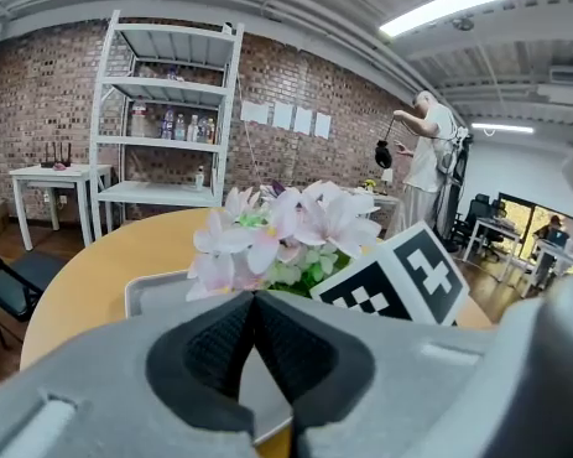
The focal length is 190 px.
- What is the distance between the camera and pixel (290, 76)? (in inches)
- 69.9 inches.
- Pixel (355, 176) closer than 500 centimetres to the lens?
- Yes
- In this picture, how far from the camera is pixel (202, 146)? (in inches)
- Somewhere near 46.9 inches.
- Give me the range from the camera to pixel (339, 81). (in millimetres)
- Looks like 2061 millimetres.
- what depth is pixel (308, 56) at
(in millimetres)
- Looks like 1760 millimetres.
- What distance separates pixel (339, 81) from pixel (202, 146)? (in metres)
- Estimated: 2.129 metres.
